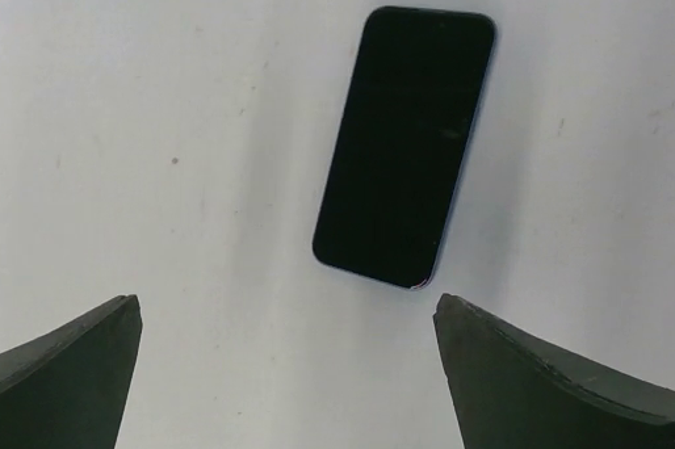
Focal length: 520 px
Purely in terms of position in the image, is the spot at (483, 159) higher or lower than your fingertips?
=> higher
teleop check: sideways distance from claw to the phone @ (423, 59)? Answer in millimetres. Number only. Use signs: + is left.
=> -71
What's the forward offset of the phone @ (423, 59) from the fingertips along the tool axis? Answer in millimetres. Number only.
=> 167
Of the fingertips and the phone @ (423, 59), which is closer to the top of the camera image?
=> the phone @ (423, 59)
